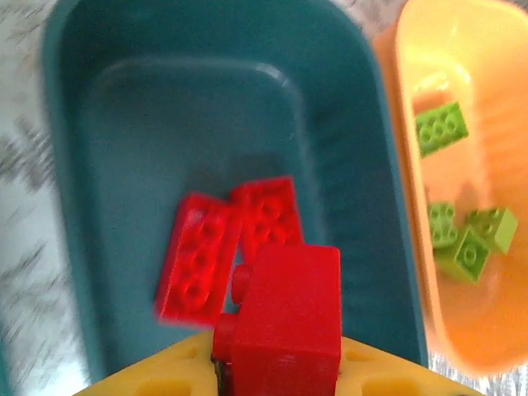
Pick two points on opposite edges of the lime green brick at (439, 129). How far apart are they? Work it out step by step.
True size ≈ 3.2 cm
Edge pixels: (433, 108), (445, 146)
Apparent size = √((445 − 433)² + (146 − 108)²) = 40 px
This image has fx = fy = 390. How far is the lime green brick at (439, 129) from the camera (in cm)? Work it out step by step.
Distance from the camera = focal length × true size ÷ apparent size = 390 × 3.2 ÷ 40 = 31.2 cm
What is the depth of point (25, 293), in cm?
18.6
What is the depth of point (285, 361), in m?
0.065
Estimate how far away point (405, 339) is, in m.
0.215
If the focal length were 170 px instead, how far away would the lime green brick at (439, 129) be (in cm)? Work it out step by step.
Distance from the camera = focal length × true size ÷ apparent size = 170 × 3.2 ÷ 40 = 13.6 cm
